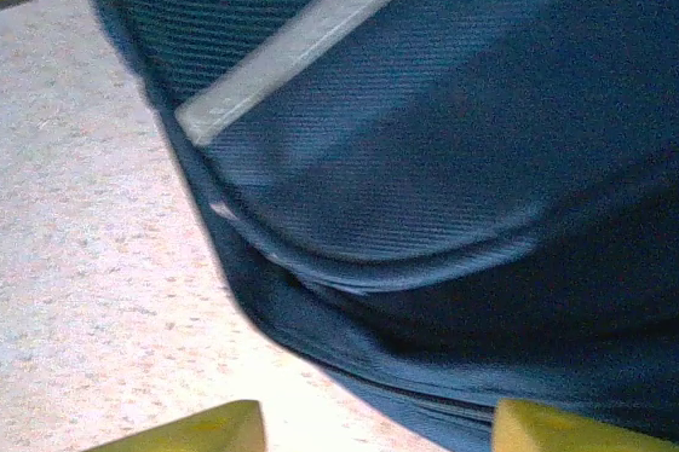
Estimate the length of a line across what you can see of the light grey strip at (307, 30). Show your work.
True span ~ 1.0 cm
Opposite edges: (296, 16), (324, 52)
Apparent span = sqrt((324 - 296)**2 + (52 - 16)**2) = 46 px
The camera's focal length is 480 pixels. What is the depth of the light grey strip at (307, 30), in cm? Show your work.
Distance = focal length * true span / apparent span = 480 * 1.0 / 46 = 10.4 cm
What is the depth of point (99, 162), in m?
0.249
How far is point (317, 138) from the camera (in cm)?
10.7
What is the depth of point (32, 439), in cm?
25.6
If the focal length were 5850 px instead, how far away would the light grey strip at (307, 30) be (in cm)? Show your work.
Distance = focal length * true span / apparent span = 5850 * 1.0 / 46 = 127.2 cm
